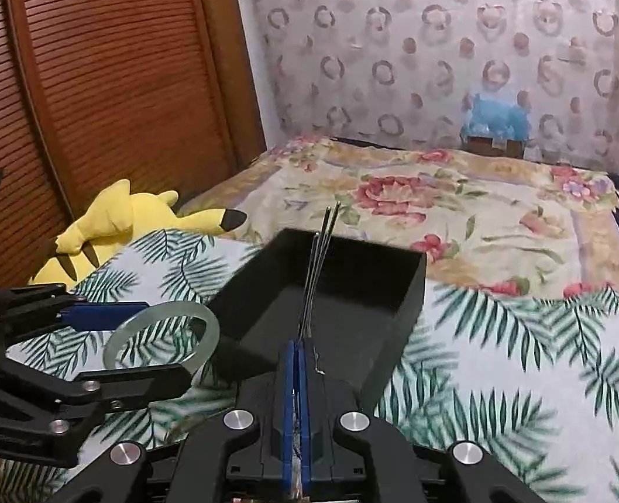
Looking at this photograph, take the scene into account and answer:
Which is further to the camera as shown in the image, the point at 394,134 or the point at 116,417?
the point at 394,134

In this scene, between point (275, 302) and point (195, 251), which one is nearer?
point (275, 302)

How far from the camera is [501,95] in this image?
1598 millimetres

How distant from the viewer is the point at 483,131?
164.7cm

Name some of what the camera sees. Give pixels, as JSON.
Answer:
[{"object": "bangle", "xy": [213, 327]}, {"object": "thin dark chain necklace", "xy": [317, 268]}, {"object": "box", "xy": [320, 309]}]

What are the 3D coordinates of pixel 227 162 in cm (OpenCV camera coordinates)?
(-32.9, -35.9, 140.1)

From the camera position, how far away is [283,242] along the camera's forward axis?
1.030 ft

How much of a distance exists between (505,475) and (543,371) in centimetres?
20.7

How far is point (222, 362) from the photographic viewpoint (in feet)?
0.793

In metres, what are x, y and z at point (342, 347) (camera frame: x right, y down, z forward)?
(0.025, 0.073, 0.268)

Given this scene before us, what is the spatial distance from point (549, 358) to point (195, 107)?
51.11 inches

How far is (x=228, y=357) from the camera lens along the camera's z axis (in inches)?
9.04

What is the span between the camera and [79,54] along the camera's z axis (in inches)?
29.60

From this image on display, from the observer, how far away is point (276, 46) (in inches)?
79.35

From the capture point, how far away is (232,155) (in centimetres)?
142.5

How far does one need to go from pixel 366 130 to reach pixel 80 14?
1.695 m

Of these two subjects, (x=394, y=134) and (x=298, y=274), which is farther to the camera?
(x=394, y=134)

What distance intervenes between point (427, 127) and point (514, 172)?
0.909m
